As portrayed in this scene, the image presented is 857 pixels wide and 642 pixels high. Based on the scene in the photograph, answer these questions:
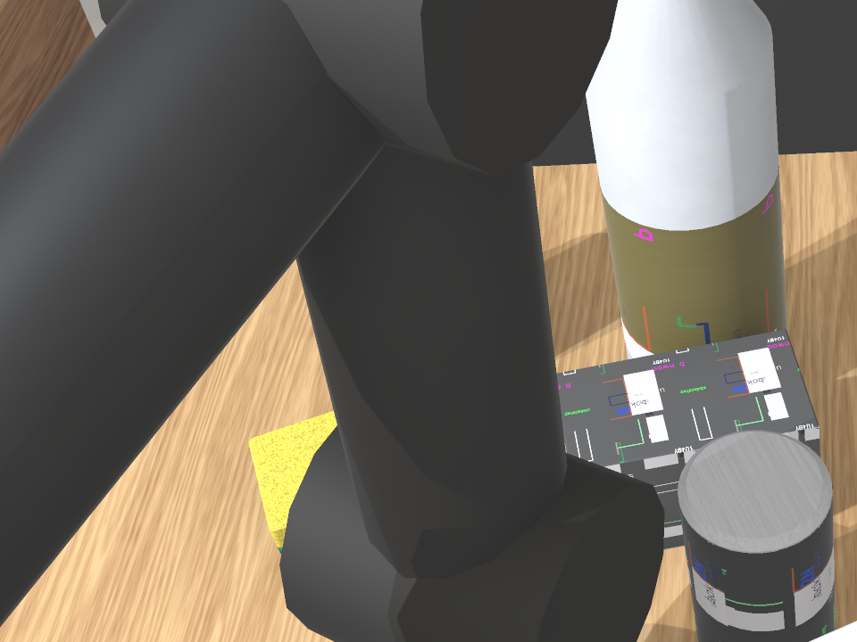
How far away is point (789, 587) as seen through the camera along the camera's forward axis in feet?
2.198

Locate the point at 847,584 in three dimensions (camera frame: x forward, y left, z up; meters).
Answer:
(0.765, -0.208, -0.131)

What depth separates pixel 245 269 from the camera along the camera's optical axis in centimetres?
39.4

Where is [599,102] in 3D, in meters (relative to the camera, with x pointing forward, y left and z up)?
(0.708, -0.078, 0.101)

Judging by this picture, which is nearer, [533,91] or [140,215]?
[140,215]

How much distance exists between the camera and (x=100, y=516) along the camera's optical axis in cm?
89.3

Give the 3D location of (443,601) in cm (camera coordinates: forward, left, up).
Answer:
(54.2, -0.5, -9.8)

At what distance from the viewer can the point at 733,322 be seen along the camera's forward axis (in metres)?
0.785

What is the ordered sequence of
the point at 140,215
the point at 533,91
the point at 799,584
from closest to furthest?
the point at 140,215
the point at 533,91
the point at 799,584

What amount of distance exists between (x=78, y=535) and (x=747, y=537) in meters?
0.412

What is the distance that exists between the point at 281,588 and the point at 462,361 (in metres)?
0.392

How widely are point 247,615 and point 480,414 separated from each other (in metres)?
0.374

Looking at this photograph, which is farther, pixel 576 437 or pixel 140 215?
pixel 576 437

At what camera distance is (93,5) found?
8.358ft

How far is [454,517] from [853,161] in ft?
1.793

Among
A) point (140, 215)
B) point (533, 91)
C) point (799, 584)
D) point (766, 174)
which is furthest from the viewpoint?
point (766, 174)

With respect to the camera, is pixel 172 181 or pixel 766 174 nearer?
pixel 172 181

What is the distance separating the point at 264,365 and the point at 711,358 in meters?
0.298

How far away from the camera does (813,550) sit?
2.169 ft

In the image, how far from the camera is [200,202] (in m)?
0.380

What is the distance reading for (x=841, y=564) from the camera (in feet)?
2.538

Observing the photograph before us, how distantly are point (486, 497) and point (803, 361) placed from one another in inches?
15.90

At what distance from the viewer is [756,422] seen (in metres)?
0.747
